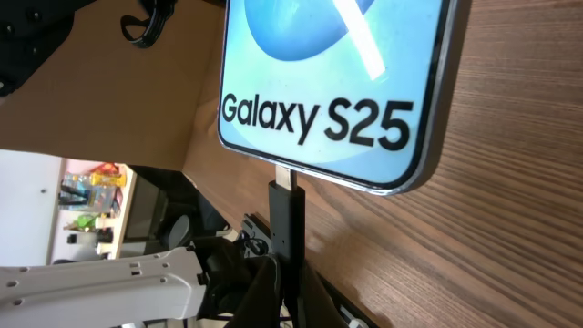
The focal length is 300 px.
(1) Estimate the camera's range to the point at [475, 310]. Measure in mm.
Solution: The point at [475, 310] sits about 264 mm away.
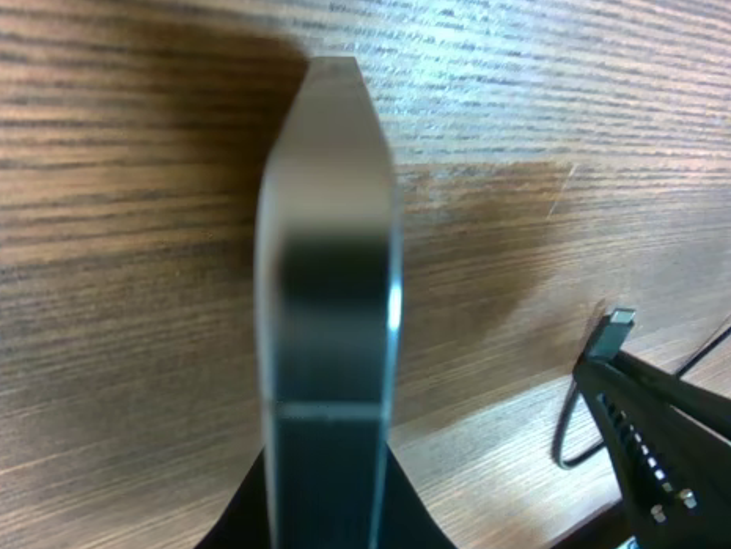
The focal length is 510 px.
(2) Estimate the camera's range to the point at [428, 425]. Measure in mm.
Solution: The point at [428, 425] sits about 183 mm away.
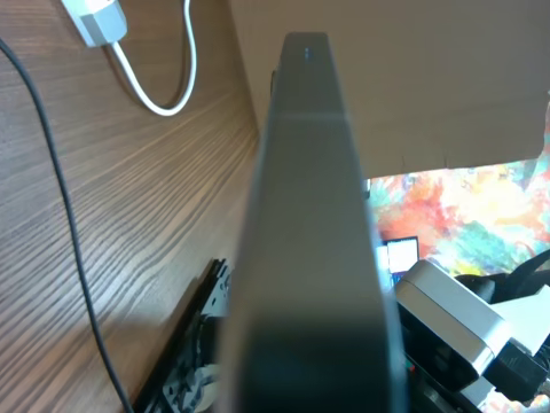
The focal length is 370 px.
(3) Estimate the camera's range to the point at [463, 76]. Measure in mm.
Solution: The point at [463, 76] sits about 755 mm away.
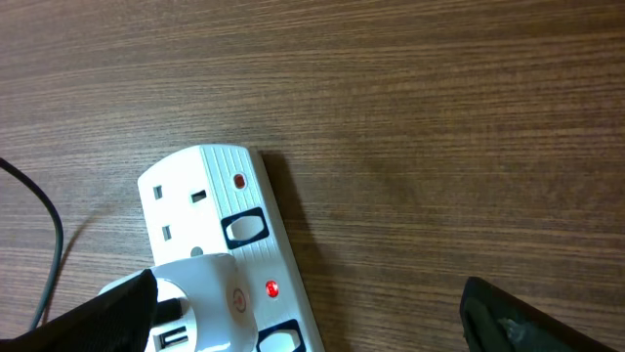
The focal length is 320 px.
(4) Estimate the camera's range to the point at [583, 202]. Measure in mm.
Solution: The point at [583, 202] sits about 134 mm away.
